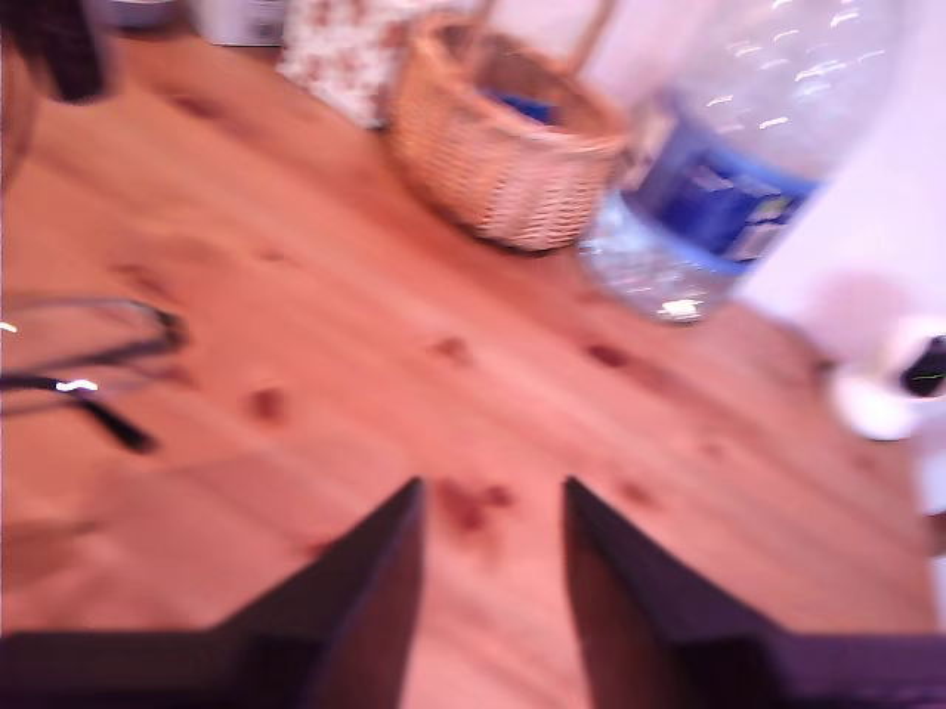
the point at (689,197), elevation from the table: 12.3 centimeters
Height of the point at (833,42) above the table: 26.3 centimeters
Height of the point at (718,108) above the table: 18.8 centimeters
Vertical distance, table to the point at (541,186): 7.7 centimeters
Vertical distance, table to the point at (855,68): 25.6 centimeters
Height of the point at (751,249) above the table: 10.3 centimeters
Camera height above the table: 33.5 centimeters
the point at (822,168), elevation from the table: 18.3 centimeters
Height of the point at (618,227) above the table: 5.9 centimeters
